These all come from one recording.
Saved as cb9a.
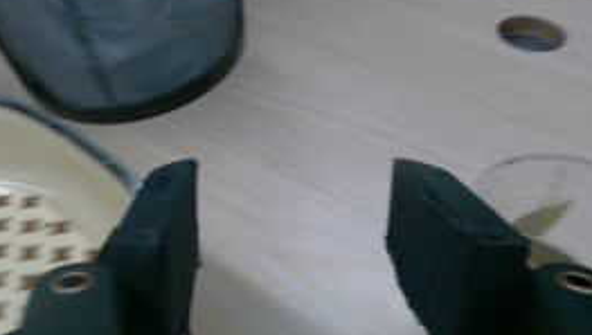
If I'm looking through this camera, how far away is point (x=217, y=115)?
13.5 inches
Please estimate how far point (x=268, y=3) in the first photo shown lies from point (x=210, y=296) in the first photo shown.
11.2 inches
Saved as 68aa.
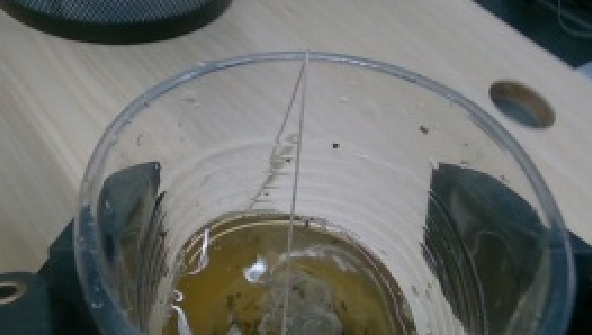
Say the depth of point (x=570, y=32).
70.4 inches
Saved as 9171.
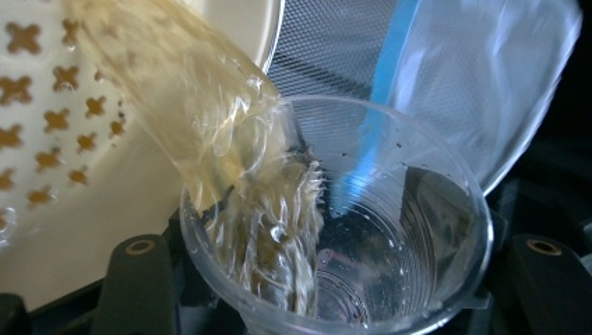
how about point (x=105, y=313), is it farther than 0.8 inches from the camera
yes
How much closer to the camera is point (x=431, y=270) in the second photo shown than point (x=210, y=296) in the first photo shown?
4.7 inches
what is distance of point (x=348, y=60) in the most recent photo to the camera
8.6 inches
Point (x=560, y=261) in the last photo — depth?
2.5 inches
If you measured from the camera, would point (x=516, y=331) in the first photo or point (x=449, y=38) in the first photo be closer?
point (x=516, y=331) in the first photo
